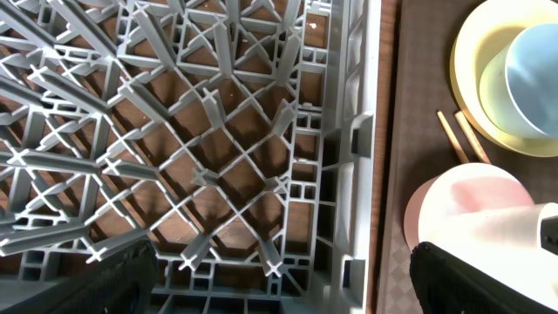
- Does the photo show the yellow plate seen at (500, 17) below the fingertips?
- No.
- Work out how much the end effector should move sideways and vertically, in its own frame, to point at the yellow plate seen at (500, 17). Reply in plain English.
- The sideways and vertical offset from the gripper's axis to the yellow plate seen at (500, 17) is 0.249 meters right and 0.074 meters up.
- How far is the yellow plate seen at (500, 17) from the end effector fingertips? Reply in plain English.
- The separation between the fingertips and the yellow plate measures 0.385 meters.
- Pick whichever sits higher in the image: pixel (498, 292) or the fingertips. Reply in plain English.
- In the image, the fingertips appear higher than pixel (498, 292).
